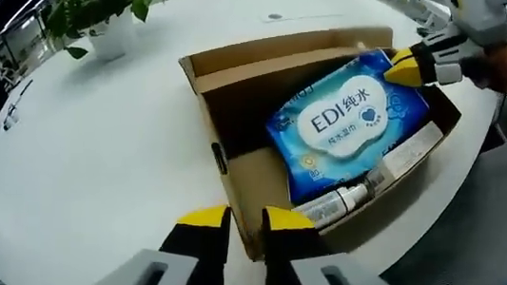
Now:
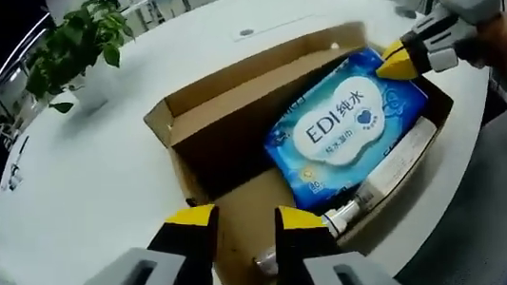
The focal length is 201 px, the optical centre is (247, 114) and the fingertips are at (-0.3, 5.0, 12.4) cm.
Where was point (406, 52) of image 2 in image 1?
[415, 61]
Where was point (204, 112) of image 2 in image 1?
[227, 74]
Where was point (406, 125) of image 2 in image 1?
[407, 130]
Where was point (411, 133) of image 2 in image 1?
[415, 136]
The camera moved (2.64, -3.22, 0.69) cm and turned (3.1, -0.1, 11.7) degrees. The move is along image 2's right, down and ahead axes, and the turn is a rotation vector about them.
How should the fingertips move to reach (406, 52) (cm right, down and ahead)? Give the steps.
Match in image 1: (415, 61)
Lens distortion: too large to triangulate
Estimated depth ≈ 14.7 cm
Right of the camera ≈ 15.9 cm
Down from the camera ≈ -6.2 cm
From the fingertips = (right, down, depth) − fingertips = (15.9, -6.2, 14.7) − (-0.3, 5.0, 12.4) = (16.2, -11.2, 2.3) cm
Is that point where the fingertips would close? no
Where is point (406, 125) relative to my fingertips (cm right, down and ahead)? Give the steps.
Match in image 1: (407, 130)
Lens distortion: too large to triangulate
Estimated depth ≈ 15.4 cm
Right of the camera ≈ 15.9 cm
Down from the camera ≈ 1.1 cm
From the fingertips = (right, down, depth) − fingertips = (15.9, 1.1, 15.4) − (-0.3, 5.0, 12.4) = (16.2, -3.9, 3.0) cm
Is that point where the fingertips would close? no
